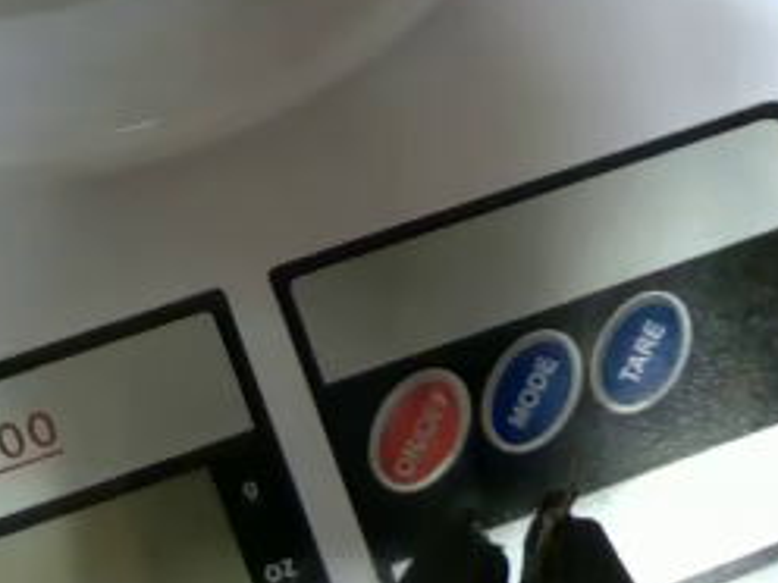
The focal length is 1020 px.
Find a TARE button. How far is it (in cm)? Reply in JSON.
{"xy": [647, 333], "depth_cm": 12.6}
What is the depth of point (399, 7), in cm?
11.9
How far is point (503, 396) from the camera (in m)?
0.124
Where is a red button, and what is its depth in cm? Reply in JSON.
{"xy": [425, 418], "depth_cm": 12.2}
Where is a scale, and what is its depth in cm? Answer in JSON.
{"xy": [26, 440], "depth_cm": 11.6}
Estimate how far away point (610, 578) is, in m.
0.080
